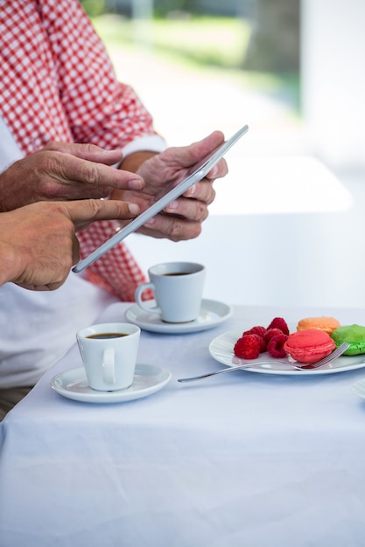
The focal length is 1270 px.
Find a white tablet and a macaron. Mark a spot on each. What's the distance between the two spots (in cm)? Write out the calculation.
White tablet: pixel (160, 202), depth ≈ 128.1 cm
Macaron: pixel (309, 345), depth ≈ 124.3 cm
Offset in the image plane ≈ 20.5 cm
Depth offset = 128.1 - 124.3 = 3.8 cm
Distance = √(offset in the image plane² + depth offset²) = √(20.5² + 3.8²) = 20.8 cm
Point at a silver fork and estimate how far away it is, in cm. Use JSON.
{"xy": [288, 363], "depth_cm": 125.6}
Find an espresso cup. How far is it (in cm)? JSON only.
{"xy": [174, 291], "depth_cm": 142.4}
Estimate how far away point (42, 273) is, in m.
1.27
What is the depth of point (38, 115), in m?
1.69
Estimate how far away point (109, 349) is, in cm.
119.5
